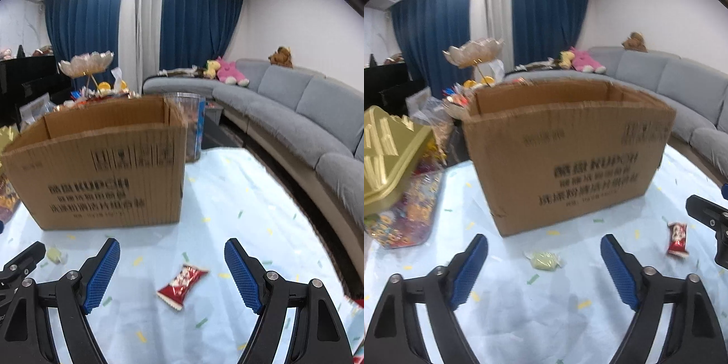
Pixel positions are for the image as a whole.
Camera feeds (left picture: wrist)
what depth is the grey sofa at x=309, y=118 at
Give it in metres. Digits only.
1.076
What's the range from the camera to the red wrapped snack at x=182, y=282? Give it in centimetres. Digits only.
16.2
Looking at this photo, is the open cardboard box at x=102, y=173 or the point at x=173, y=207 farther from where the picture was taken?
point at x=173, y=207
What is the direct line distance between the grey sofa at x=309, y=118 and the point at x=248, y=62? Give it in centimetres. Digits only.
139.7
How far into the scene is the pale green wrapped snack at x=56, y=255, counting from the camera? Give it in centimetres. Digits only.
17.4
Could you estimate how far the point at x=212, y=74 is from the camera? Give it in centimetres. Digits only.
203.3
